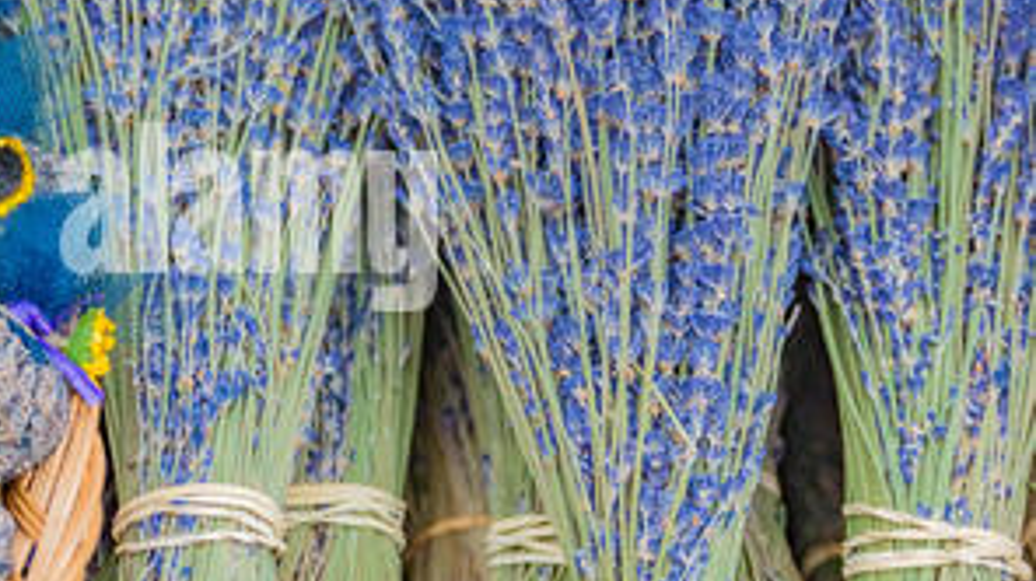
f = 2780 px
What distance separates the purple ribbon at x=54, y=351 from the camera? 68.8 centimetres
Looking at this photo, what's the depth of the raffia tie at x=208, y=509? 69.8 centimetres
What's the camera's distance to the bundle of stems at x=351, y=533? 73.6 centimetres
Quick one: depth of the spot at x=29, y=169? 69.3 centimetres
